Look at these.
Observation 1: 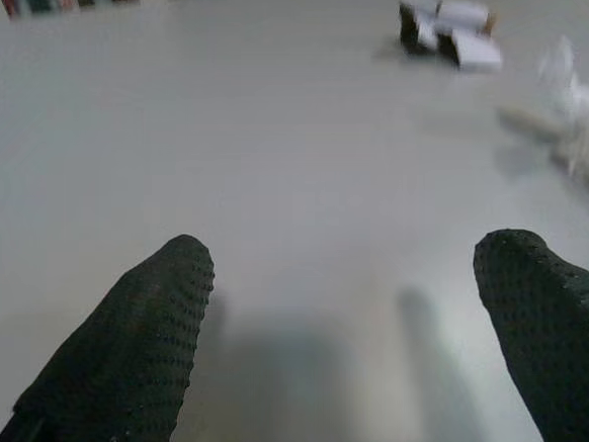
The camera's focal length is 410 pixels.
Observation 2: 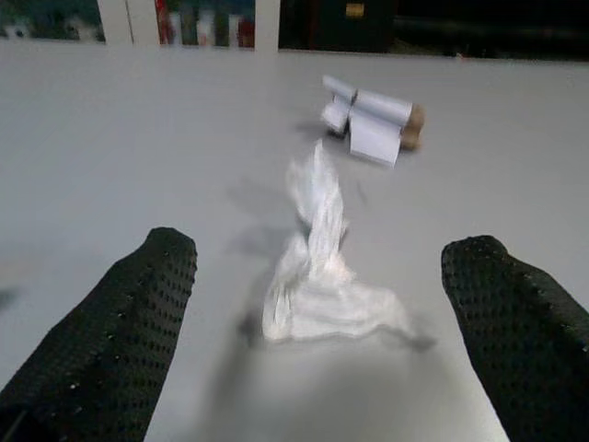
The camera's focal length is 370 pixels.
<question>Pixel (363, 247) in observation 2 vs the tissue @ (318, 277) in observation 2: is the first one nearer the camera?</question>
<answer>no</answer>
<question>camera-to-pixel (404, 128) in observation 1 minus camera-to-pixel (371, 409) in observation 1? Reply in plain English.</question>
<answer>The front-to-back separation from pixel (371, 409) in observation 1 back to pixel (404, 128) in observation 1 is 12 centimeters.</answer>
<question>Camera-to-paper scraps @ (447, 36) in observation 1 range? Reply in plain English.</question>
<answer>The distance between the lens and the paper scraps @ (447, 36) in observation 1 is 32 centimeters.</answer>
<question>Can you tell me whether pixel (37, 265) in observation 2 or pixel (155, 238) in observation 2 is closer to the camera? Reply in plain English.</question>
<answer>Between pixel (37, 265) in observation 2 and pixel (155, 238) in observation 2, the one closer to the camera is pixel (155, 238) in observation 2.</answer>
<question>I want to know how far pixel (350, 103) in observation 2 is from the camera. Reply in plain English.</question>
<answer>From the lens, pixel (350, 103) in observation 2 is about 33 centimeters away.</answer>
